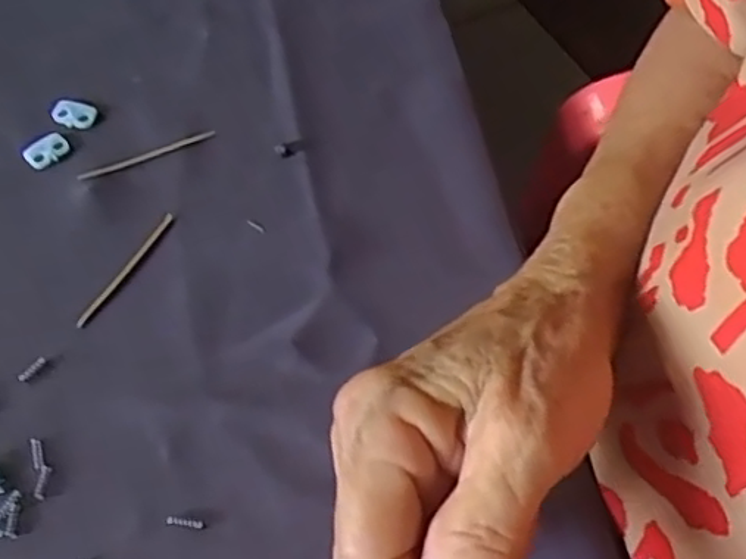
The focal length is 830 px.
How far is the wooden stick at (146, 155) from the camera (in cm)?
35.7
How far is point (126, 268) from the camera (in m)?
0.33
